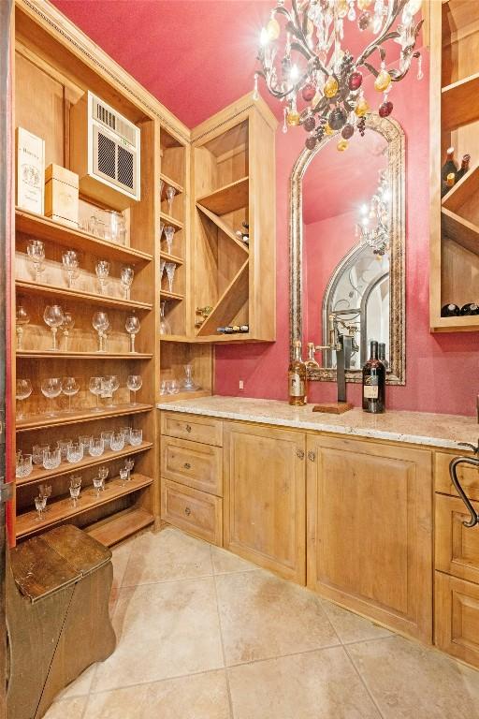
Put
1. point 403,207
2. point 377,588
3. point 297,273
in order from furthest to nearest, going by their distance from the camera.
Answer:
1. point 297,273
2. point 403,207
3. point 377,588

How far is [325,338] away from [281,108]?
175 centimetres

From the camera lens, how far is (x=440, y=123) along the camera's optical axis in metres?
1.56

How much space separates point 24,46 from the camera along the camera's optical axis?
5.81 ft

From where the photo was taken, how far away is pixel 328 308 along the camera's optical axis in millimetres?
2184

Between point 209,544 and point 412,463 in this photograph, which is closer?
point 412,463

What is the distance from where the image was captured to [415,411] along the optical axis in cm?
186

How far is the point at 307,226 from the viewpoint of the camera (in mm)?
2305

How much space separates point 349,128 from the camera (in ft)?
4.44

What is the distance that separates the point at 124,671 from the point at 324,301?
7.13ft

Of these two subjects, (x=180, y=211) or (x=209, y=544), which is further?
(x=180, y=211)

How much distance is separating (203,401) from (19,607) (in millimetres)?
1577

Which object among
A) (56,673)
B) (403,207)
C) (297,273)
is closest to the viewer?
(56,673)

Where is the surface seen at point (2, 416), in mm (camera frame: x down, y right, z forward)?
(136, -569, 755)

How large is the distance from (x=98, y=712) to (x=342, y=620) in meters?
1.06

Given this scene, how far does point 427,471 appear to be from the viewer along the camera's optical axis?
131 cm

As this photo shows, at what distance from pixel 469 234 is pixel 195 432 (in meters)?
1.91

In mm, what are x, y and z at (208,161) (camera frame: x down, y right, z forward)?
(-1701, -269, 2707)

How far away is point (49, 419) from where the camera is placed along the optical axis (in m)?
1.72

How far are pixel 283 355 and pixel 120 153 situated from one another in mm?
1775

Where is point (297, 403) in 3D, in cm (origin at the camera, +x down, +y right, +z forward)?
(30, 39, 215)

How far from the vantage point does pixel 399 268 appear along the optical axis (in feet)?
6.28

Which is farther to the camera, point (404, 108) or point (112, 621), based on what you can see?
point (404, 108)
